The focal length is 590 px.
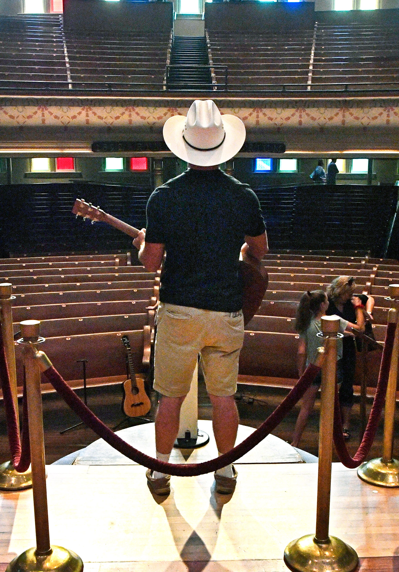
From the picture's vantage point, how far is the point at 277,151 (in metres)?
12.6

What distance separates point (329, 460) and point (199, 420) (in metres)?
2.01

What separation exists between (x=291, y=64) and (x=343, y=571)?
553 inches

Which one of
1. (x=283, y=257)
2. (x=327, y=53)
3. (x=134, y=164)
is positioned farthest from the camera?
(x=134, y=164)

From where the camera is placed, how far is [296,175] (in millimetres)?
18616

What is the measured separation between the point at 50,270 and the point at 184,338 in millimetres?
7430

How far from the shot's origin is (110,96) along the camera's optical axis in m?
12.4

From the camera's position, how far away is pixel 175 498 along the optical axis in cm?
282

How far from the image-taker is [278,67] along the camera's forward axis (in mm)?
14549

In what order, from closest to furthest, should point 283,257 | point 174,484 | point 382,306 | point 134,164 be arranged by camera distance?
1. point 174,484
2. point 382,306
3. point 283,257
4. point 134,164

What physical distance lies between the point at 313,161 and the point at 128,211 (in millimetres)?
6123

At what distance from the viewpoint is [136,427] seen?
3.88 meters

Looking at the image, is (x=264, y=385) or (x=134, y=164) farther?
(x=134, y=164)

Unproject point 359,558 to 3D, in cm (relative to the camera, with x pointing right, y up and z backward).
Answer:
(65, -111, -242)

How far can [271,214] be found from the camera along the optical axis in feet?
53.8

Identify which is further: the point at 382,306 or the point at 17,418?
the point at 382,306

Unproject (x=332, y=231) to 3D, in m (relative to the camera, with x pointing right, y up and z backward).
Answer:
(3.51, 1.43, -15.61)

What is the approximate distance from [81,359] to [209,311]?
12.8 ft

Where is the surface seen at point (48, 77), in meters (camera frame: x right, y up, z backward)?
(-3.55, 4.91, -14.03)

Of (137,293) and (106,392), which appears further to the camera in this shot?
(137,293)

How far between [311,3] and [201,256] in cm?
1680

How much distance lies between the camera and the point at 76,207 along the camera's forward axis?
10.0ft

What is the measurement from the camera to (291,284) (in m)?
8.31
